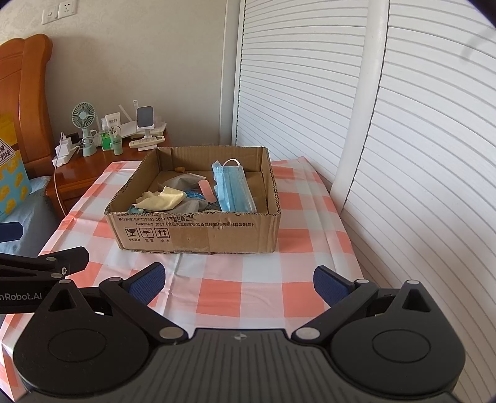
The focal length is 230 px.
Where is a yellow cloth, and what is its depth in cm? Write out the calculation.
Pixel: (163, 201)
Endpoints: (135, 207), (185, 192)
Span in pixels = sqrt((185 - 135)**2 + (207 - 192)**2) = 52 px
Real span ~ 8.4 cm
Distance = focal length * real span / span in pixels = 230 * 8.4 / 52 = 37.2 cm
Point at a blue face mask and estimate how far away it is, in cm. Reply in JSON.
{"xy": [232, 191], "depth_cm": 37.3}
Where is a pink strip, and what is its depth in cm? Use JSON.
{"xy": [206, 190], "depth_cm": 44.0}
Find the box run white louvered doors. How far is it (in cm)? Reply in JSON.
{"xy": [418, 124], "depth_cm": 26.5}
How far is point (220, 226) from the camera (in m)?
0.311
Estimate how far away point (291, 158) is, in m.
0.709
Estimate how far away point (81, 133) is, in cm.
79.4
